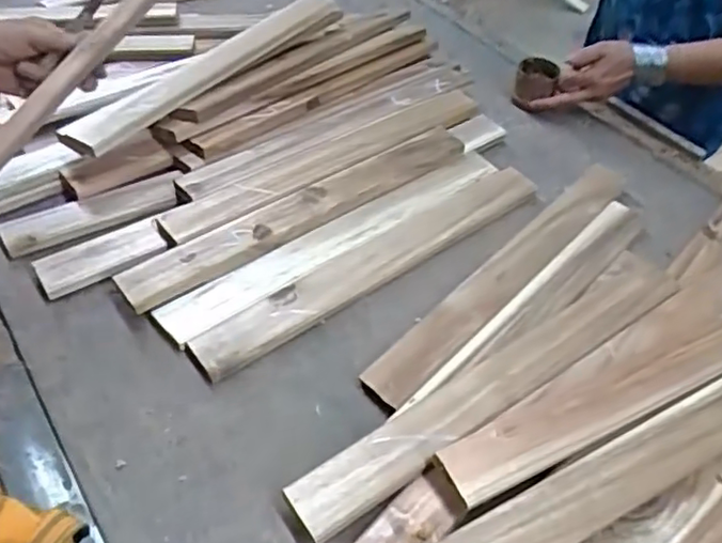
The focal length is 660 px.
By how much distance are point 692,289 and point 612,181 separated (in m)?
0.20

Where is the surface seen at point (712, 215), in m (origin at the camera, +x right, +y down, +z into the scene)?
(0.433, -0.069, 0.814)

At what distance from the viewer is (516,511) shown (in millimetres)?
515

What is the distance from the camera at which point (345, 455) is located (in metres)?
0.55

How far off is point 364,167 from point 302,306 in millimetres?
215

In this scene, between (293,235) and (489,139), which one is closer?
(293,235)

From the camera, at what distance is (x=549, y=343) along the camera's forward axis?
647mm

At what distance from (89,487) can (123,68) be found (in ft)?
2.04

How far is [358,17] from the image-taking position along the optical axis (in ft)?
3.51

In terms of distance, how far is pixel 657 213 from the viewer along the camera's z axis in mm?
821

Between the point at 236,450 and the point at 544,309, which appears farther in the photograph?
the point at 544,309

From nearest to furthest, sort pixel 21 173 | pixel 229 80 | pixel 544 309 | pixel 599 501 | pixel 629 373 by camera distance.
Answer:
pixel 599 501
pixel 629 373
pixel 544 309
pixel 21 173
pixel 229 80

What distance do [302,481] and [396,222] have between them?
1.109ft

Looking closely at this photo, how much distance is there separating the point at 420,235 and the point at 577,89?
36.1cm

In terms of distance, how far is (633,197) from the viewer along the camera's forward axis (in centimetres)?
84.2

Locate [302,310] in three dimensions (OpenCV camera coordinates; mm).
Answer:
(-59, 40, 671)

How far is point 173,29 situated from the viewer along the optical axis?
1.01 meters

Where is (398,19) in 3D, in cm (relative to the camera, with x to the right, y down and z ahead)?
(6.2, -40.9, 107.5)

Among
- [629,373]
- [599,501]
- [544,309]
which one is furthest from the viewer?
[544,309]

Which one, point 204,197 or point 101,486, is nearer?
point 101,486

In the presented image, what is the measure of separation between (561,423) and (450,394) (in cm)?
9.8

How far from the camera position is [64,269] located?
673 millimetres

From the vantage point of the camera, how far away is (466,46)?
109.8 cm
